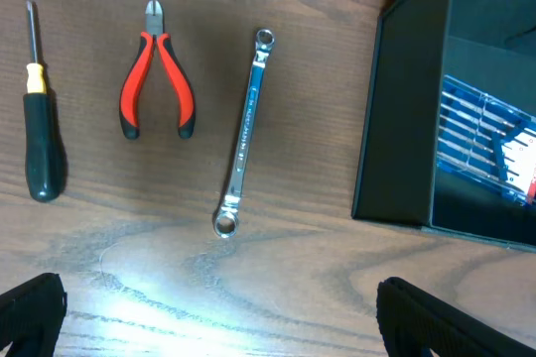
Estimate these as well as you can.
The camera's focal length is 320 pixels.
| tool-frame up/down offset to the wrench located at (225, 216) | 6 centimeters down |
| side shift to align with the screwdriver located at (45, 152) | 12 centimeters left |
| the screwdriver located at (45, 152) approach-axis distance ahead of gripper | 13 centimeters |
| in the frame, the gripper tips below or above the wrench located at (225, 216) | below |
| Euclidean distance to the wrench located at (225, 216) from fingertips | 15 centimeters |
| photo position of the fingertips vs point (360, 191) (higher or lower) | lower |
